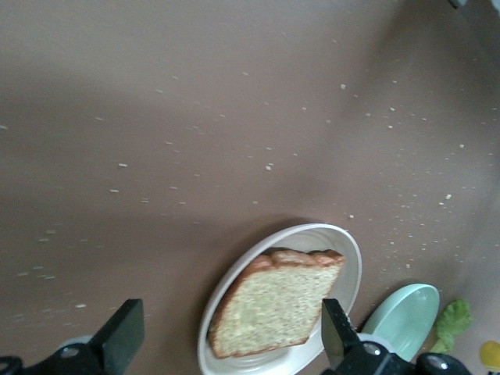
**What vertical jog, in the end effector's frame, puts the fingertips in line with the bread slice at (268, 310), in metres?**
down 0.061 m

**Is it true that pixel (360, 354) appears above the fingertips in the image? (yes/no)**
no

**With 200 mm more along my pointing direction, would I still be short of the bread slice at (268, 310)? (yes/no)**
no

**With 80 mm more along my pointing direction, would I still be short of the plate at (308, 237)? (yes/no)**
yes

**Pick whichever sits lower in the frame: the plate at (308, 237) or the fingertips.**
the fingertips

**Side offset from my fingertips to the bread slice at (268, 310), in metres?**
right 0.025 m

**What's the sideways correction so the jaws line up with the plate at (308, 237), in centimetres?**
right 6.6 cm

